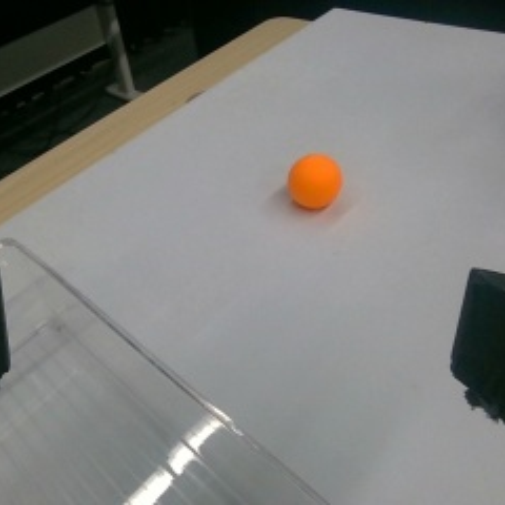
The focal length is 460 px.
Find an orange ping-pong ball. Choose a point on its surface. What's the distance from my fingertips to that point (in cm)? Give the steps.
Where the fingertips would meet: pixel (228, 283), depth ≈ 11.4 cm
Orange ping-pong ball: pixel (314, 173), depth ≈ 33.3 cm
Forward = object depth − fingertip depth = 33.3 − 11.4 = 21.9 cm
Right of the fingertips ≈ 8.2 cm
Down from the fingertips ≈ -6.5 cm
Distance = √(forward² + right² + down²) = √(21.9² + 8.2² + (-6.5)²) = 24.3 cm
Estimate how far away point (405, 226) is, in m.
0.33
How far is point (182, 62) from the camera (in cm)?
217.1
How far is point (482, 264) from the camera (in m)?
0.30
